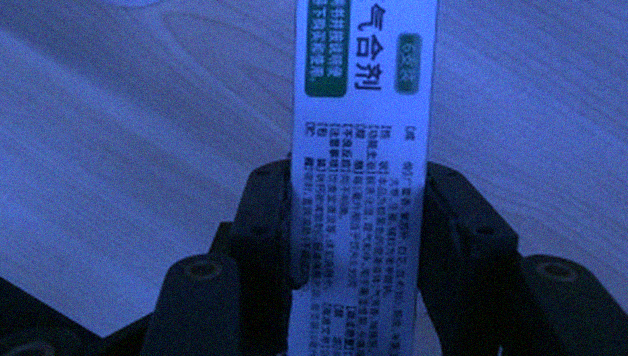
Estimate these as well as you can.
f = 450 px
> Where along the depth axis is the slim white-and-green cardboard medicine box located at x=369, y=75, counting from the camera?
approx. 9.0 cm
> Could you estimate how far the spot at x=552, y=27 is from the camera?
approx. 17.4 cm
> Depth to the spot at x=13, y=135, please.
approx. 18.5 cm
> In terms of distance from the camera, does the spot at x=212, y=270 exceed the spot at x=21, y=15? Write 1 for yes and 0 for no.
0
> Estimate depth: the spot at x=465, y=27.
approx. 17.5 cm
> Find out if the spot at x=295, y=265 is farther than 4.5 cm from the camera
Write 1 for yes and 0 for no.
1
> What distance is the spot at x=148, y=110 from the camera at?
approx. 18.2 cm
